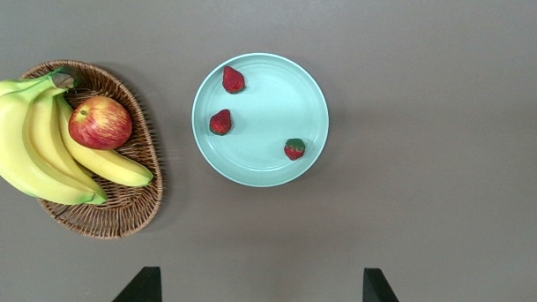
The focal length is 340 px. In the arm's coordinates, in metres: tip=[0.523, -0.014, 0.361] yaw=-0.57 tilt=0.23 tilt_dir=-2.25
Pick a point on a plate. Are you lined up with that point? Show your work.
Plate: pixel (264, 106)
Spot straight below the gripper: (283, 111)
Gap right in the image ≈ -0.027 m
Gap up in the image ≈ 0.007 m
Image right, in the arm's axes = (cos(yaw), sin(yaw)) = (cos(-0.57), sin(-0.57)) = (0.842, -0.540)
Image up, in the arm's axes = (-sin(yaw), cos(yaw)) = (0.540, 0.842)
Move = gap right × image right + gap up × image up = -0.027 × (0.842, -0.540) + 0.007 × (0.540, 0.842) = (-0.019, 0.020) m
Goal = tip + move = (0.523, -0.014) + (-0.019, 0.020) = (0.504, 0.006) m
Length of the move = √((-0.019)² + 0.020²) = 0.028 m
Lined up (within 0.02 m)? 0.028 ≥ 0.02, so no
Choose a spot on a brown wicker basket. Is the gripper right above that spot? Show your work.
Brown wicker basket: pixel (132, 204)
Spot straight below the gripper: (283, 111)
Gap right in the image ≈ -0.245 m
Gap up in the image ≈ -0.144 m
Image right, in the arm's axes = (cos(yaw), sin(yaw)) = (cos(-0.57), sin(-0.57)) = (0.842, -0.540)
Image up, in the arm's axes = (-sin(yaw), cos(yaw)) = (0.540, 0.842)
Move = gap right × image right + gap up × image up = -0.245 × (0.842, -0.540) + (-0.144) × (0.540, 0.842) = (-0.284, 0.011) m
Goal = tip + move = (0.523, -0.014) + (-0.284, 0.011) = (0.239, -0.003) m
Length of the move = √((-0.284)² + 0.011²) = 0.284 m
Lined up (within 0.02 m)? 0.284 ≥ 0.02, so no
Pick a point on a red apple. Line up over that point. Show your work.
Red apple: pixel (100, 122)
Spot straight below the gripper: (283, 111)
Gap right in the image ≈ -0.238 m
Gap up in the image ≈ 0.005 m, after correcting for the viewing angle (in raw pixels, the point is below the landing spot)
Image right, in the arm's axes = (cos(yaw), sin(yaw)) = (cos(-0.57), sin(-0.57)) = (0.842, -0.540)
Image up, in the arm's axes = (-sin(yaw), cos(yaw)) = (0.540, 0.842)
Move = gap right × image right + gap up × image up = -0.238 × (0.842, -0.540) + 0.005 × (0.540, 0.842) = (-0.198, 0.133) m
Goal = tip + move = (0.523, -0.014) + (-0.198, 0.133) = (0.325, 0.119) m
Length of the move = √((-0.198)² + 0.133²) = 0.239 m
Lined up before moving (within 0.02 m)? 0.239 ≥ 0.02, so no
